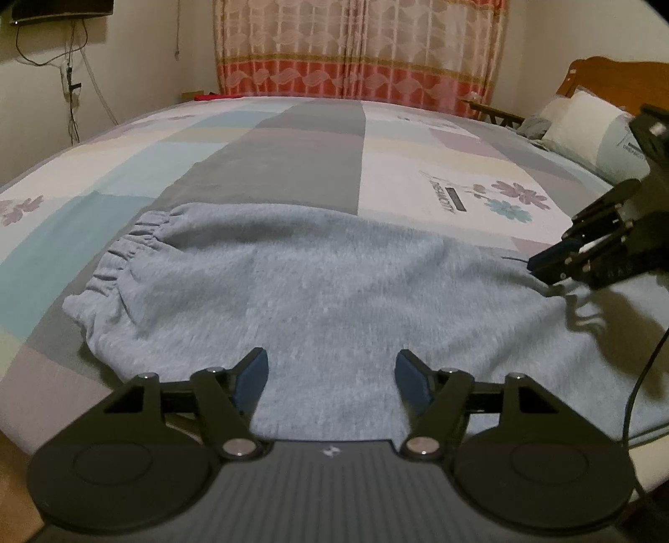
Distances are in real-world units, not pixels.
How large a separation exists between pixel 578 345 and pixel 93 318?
31.3 cm

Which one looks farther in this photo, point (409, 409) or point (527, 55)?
point (527, 55)

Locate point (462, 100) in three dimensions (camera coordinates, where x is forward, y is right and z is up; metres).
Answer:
(1.909, 0.977, 1.362)

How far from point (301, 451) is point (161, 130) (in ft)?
2.734

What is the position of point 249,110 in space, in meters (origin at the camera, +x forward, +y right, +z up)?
(0.798, -0.241, 0.506)

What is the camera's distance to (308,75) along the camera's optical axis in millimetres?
2031

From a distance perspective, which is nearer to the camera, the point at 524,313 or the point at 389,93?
the point at 524,313

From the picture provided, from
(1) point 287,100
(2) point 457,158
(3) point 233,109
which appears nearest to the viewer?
(2) point 457,158

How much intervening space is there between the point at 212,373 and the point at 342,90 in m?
2.509

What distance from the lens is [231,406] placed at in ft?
0.251

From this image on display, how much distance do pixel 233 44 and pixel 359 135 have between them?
2.206 meters

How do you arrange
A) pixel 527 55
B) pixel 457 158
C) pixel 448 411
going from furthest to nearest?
pixel 527 55, pixel 457 158, pixel 448 411

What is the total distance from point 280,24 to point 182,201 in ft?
7.837

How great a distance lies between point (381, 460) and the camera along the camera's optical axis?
0.056 meters

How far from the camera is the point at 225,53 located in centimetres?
190.5

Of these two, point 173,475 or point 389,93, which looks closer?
point 173,475

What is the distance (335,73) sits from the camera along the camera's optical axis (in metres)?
2.009

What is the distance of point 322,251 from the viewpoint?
229mm

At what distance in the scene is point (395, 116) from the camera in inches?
33.94

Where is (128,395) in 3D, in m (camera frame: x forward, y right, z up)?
(0.075, -0.061, -0.034)

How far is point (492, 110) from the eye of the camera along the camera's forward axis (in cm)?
159.3

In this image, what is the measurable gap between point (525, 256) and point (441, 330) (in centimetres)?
15.4

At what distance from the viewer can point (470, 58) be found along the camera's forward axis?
1807 mm
